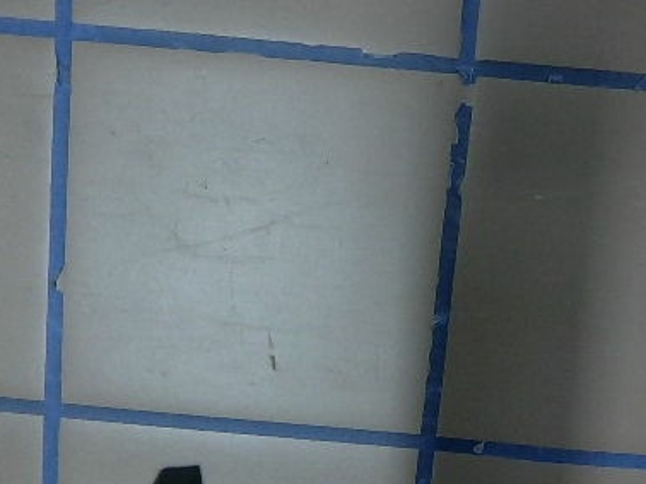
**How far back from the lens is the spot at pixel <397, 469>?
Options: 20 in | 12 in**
20 in

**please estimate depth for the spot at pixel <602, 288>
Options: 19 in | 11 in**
19 in

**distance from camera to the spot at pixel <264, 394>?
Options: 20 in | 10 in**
20 in

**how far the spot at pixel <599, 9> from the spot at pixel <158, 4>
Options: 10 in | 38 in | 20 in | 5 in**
10 in

